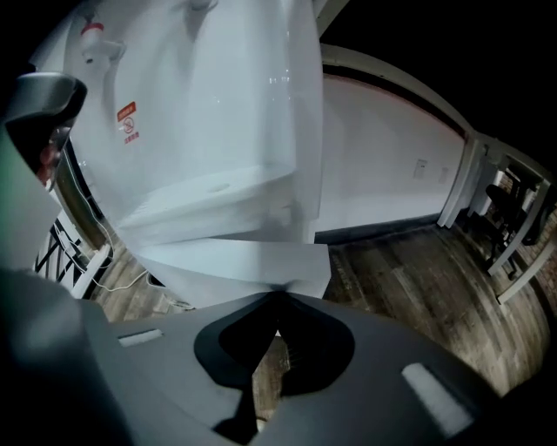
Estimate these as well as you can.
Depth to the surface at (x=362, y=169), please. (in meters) 0.393 m
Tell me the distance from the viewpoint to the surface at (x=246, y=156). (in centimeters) 12.1 cm
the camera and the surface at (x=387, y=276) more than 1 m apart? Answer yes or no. No
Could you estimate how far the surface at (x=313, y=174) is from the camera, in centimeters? 11.0 cm
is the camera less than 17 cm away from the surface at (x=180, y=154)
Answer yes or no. Yes
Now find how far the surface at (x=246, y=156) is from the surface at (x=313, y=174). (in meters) 0.068 m
